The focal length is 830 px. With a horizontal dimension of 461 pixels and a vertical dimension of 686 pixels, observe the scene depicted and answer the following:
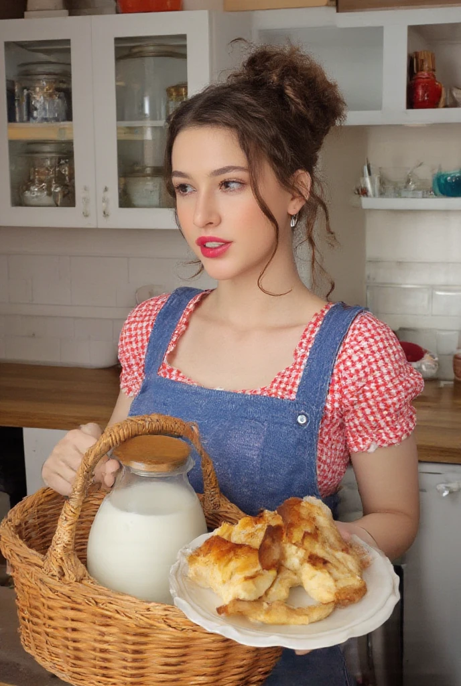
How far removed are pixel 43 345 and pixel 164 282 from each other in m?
0.59

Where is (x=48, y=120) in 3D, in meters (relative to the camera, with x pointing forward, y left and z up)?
(2.83, 0.62, 0.76)

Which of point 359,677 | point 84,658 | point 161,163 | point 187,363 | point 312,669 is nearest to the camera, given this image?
point 84,658

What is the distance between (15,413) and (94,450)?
1.75 m

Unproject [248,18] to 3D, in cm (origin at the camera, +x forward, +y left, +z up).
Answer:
(275, -6, 108)

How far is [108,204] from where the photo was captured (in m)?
2.79

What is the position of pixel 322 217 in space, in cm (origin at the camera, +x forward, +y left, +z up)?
(279, -31, 42)

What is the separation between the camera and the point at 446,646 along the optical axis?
2348 mm

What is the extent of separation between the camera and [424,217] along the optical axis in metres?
3.08

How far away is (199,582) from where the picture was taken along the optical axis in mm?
877

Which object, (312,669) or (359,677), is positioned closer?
(312,669)

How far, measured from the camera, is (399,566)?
90.8 inches

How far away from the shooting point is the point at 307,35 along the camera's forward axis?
2.78 metres

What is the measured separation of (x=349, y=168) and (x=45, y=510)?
2120mm

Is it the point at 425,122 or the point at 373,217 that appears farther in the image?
the point at 373,217

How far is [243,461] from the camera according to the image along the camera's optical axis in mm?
1350

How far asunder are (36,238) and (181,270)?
0.61m

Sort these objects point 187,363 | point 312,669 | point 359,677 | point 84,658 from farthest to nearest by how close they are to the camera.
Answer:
1. point 359,677
2. point 187,363
3. point 312,669
4. point 84,658

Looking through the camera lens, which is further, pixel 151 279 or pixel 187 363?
pixel 151 279

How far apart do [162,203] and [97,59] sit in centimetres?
51

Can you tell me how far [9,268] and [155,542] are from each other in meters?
2.52

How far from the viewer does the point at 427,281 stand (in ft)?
10.2

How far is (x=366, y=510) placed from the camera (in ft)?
4.33
